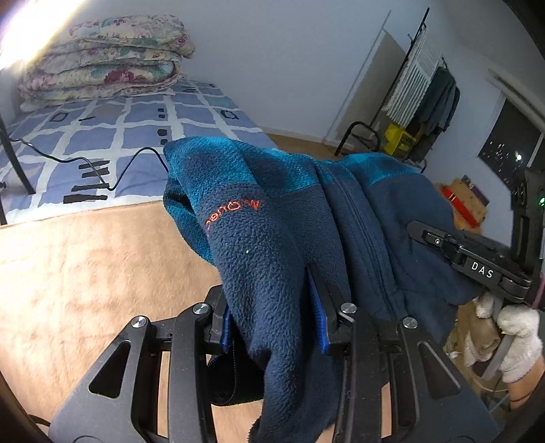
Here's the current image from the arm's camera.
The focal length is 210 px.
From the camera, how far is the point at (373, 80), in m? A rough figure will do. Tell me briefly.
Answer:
Its depth is about 1.5 m.
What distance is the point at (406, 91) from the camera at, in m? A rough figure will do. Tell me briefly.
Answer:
Roughly 1.3 m.
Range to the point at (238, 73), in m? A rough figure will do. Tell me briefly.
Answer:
It's about 1.1 m away.
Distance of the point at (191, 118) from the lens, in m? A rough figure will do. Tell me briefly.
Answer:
0.5 m, roughly.
